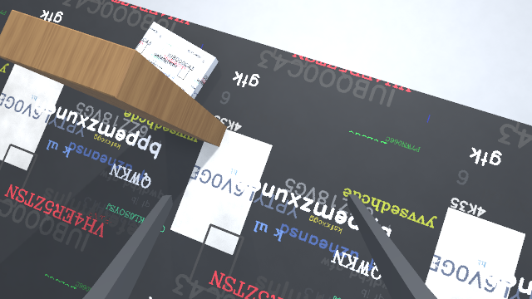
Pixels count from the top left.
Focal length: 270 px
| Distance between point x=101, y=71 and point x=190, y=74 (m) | 0.244 |
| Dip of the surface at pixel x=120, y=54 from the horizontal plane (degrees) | 0 |
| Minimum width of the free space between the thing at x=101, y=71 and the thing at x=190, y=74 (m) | 0.021 |
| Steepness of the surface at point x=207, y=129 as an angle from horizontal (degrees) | 90 |
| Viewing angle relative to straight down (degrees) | 8 |
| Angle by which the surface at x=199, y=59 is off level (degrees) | 0 |
